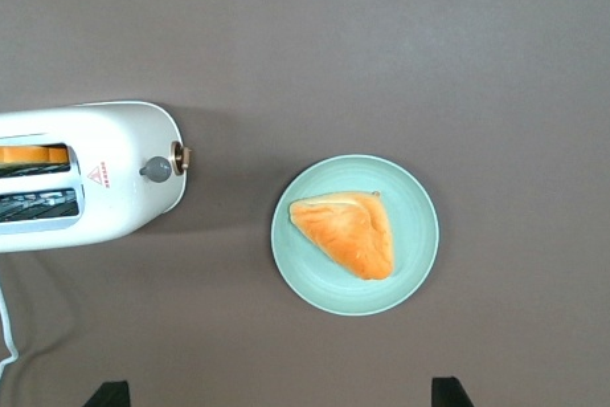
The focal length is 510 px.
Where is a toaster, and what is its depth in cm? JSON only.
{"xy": [122, 174], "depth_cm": 46.3}
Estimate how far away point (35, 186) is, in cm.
47.3
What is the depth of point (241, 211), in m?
0.63
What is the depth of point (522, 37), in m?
0.59
